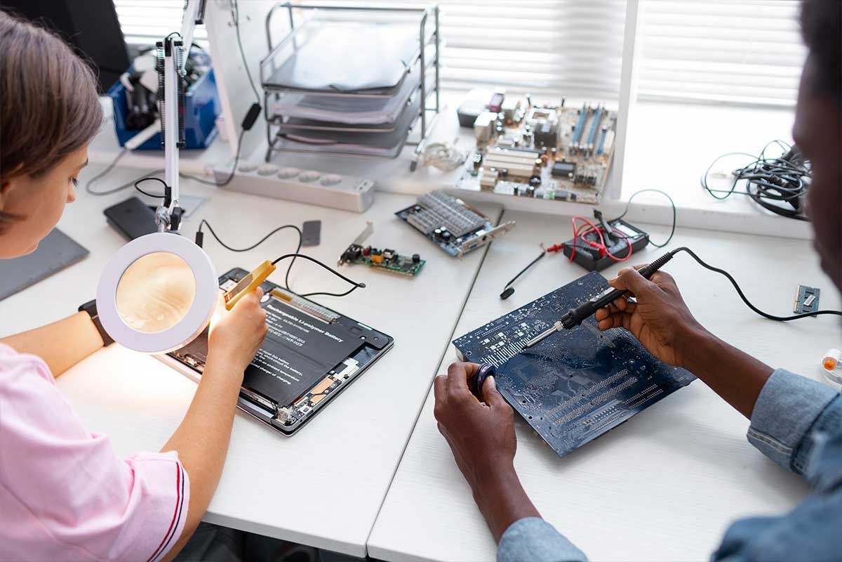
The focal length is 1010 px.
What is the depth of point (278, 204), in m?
1.651
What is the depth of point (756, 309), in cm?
134.7
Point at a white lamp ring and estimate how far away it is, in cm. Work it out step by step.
Location: (185, 316)
Opposite edges: (109, 334), (207, 256)
Size in the image = sqrt((207 - 109)**2 + (334 - 256)**2) = 125 px
Real size ~ 15.1 cm
Distance = focal length * real size / size in the image = 1010 * 15.1 / 125 = 122.0 cm
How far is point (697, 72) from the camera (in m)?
1.833
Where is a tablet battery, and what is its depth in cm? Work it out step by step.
Location: (295, 352)
Opposite edges: (245, 387), (338, 324)
Size in the image = sqrt((338 - 245)**2 + (387 - 324)**2) = 112 px
Real size ~ 14.6 cm
Distance = focal length * real size / size in the image = 1010 * 14.6 / 112 = 131.7 cm
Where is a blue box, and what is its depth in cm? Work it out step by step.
Location: (193, 114)
Opposite edges: (114, 121), (222, 109)
Size in the image = sqrt((222 - 114)**2 + (121 - 109)**2) = 109 px
Real size ~ 19.2 cm
Distance = focal length * real size / size in the image = 1010 * 19.2 / 109 = 177.9 cm
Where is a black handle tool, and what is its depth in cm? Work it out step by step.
Location: (594, 304)
Opposite edges: (523, 348), (672, 256)
Size in the image = sqrt((672 - 523)**2 + (348 - 256)**2) = 175 px
Real size ~ 22.3 cm
Distance = focal length * real size / size in the image = 1010 * 22.3 / 175 = 128.7 cm
